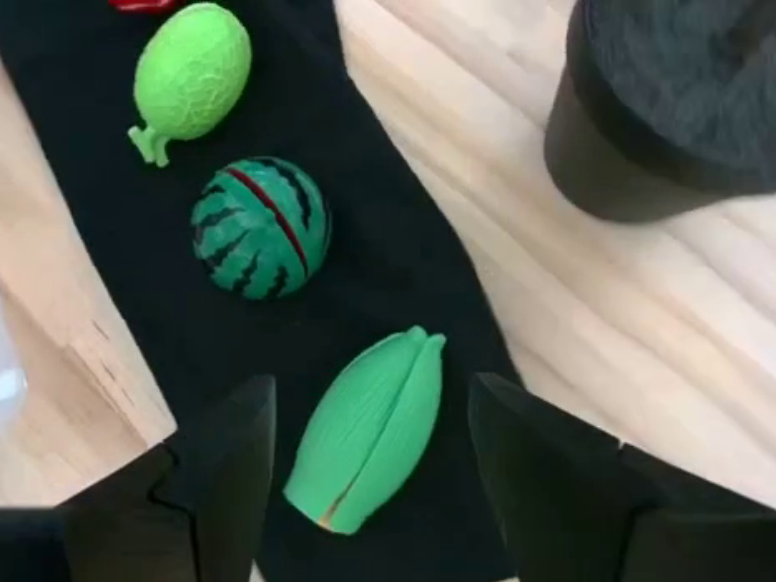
Prompt: Hey, how wide's the green pod at (371,431)?
Response: 4.9 cm

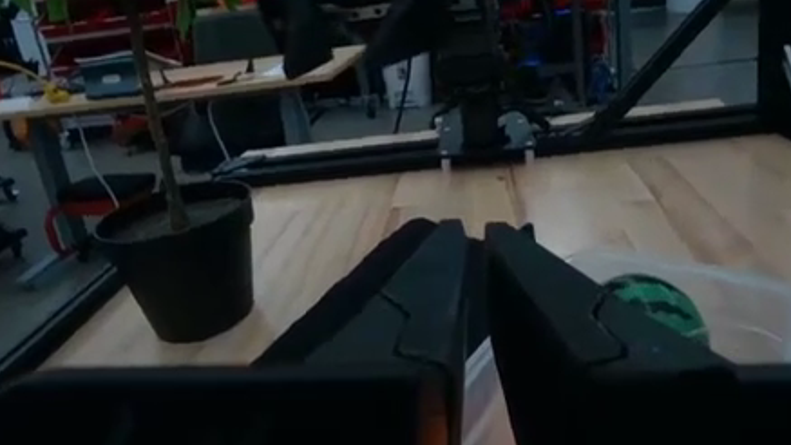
Prompt: Hey, how wide's the plant pot at (180,255)?
Response: 9.9 cm

